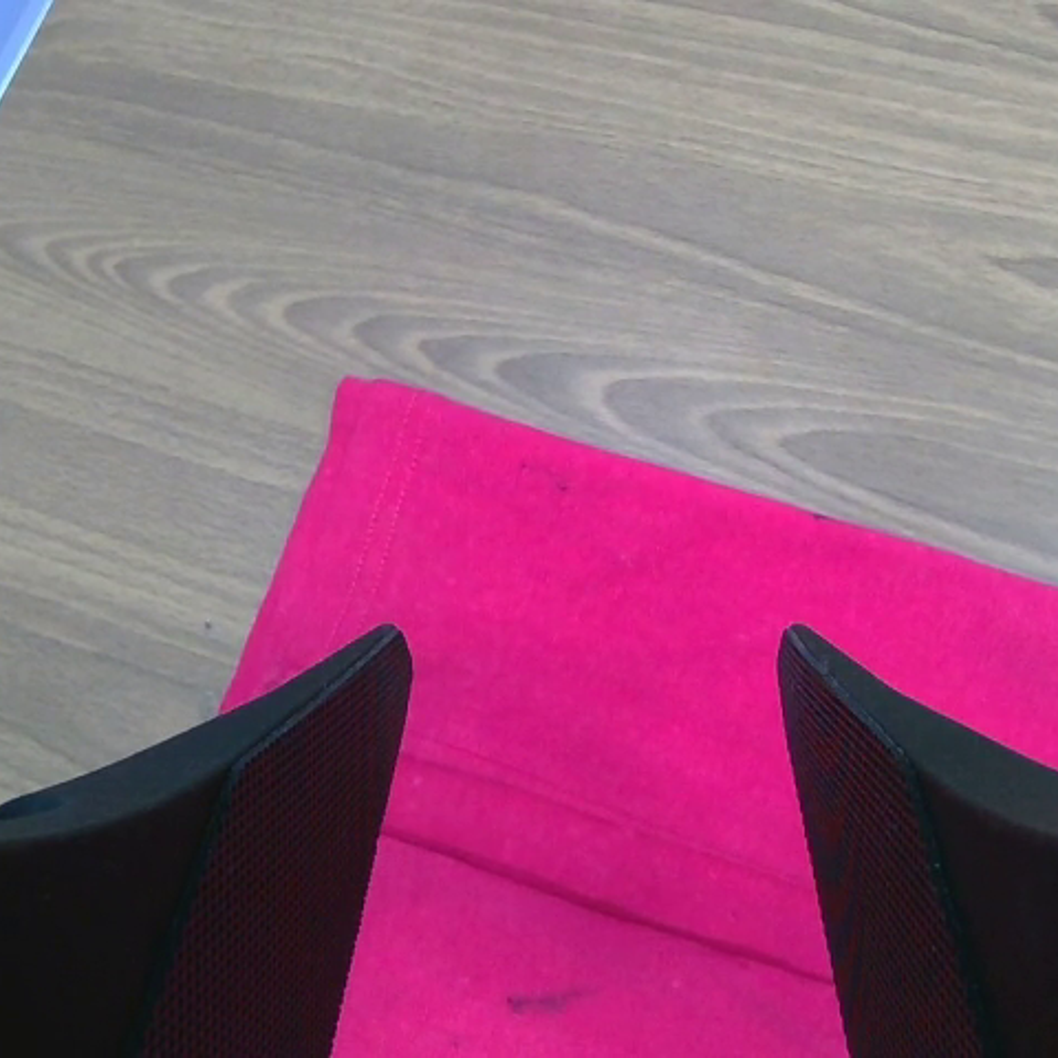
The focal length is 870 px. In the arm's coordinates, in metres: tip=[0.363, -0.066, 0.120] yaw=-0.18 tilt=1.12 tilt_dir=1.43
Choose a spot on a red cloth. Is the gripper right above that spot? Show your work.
Red cloth: pixel (591, 891)
Spot straight below the gripper: (631, 690)
Error right in the image ≈ -0.010 m
Error up in the image ≈ -0.055 m
Image right, in the arm's axes = (cos(yaw), sin(yaw)) = (cos(-0.18), sin(-0.18)) = (0.984, -0.179)
Image up, in the arm's axes = (-sin(yaw), cos(yaw)) = (0.179, 0.984)
Move = error right × image right + error up × image up = -0.010 × (0.984, -0.179) + (-0.055) × (0.179, 0.984) = (-0.020, -0.052) m
New position = tip + move = (0.363, -0.066) + (-0.020, -0.052) = (0.343, -0.118) m
Length of the move = √((-0.020)² + (-0.052)²) = 0.056 m
Lined up (within 0.02 m)? 0.056 ≥ 0.02, so no
